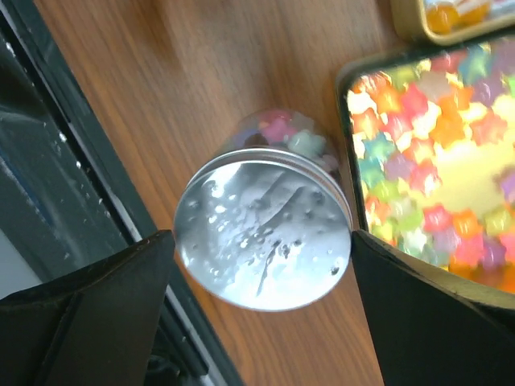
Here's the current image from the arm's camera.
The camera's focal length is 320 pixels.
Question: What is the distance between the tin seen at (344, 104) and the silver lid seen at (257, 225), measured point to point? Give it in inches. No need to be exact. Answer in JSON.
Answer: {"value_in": 3}

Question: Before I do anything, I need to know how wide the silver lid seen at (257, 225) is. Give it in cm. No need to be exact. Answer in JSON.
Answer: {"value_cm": 8}

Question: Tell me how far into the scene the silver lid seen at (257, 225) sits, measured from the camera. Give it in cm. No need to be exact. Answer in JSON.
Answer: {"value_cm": 15}

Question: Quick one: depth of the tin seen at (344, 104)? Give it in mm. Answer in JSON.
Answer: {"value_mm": 163}

